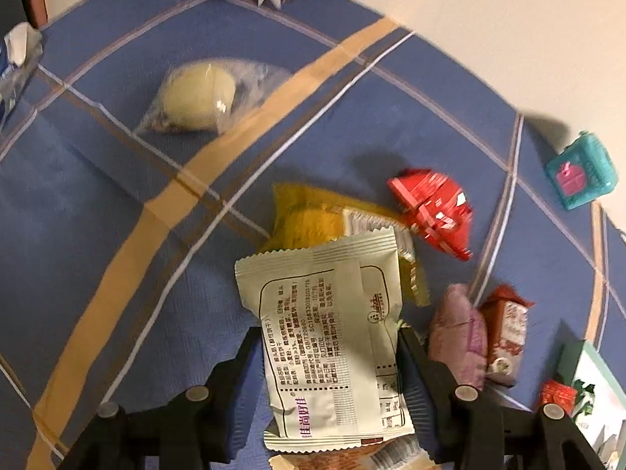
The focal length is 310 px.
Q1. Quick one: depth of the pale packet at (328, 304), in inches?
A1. 4 in

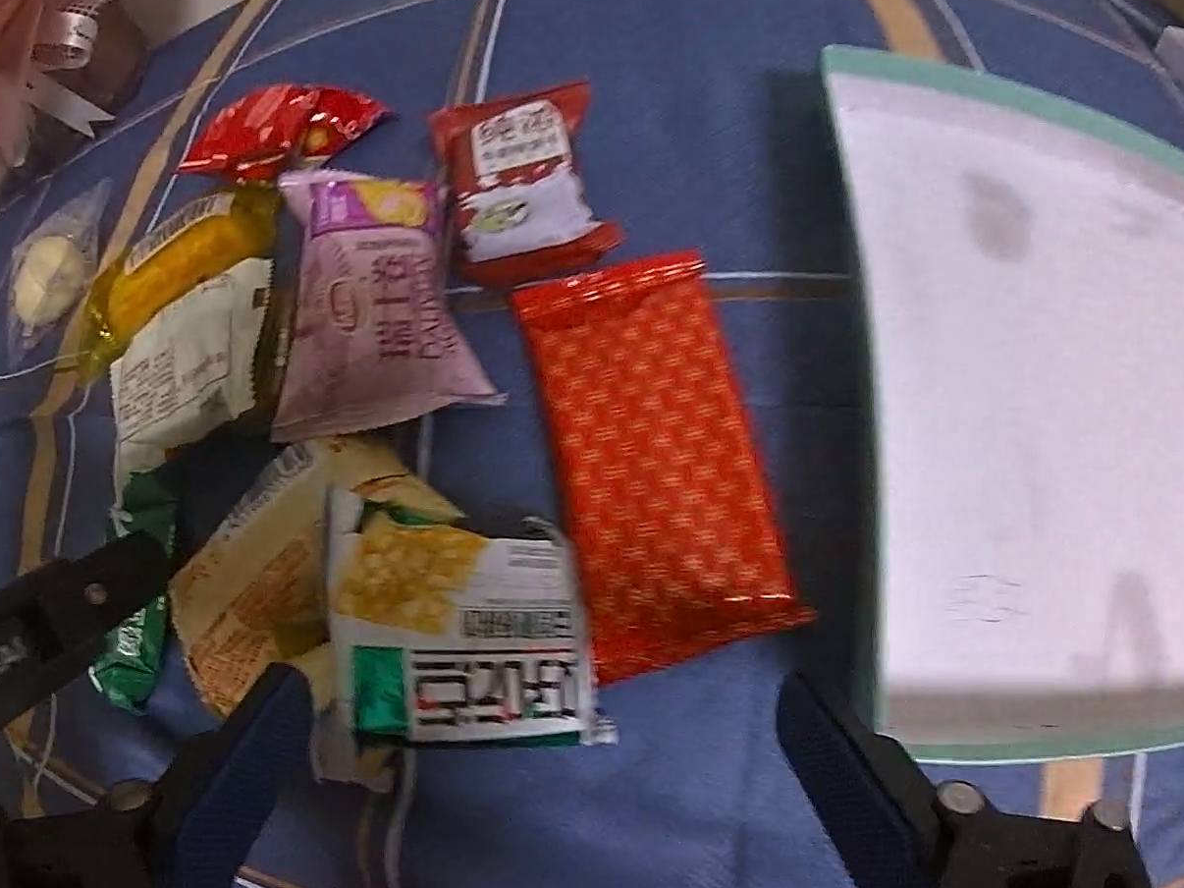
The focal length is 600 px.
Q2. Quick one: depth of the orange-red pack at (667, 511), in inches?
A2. 6 in

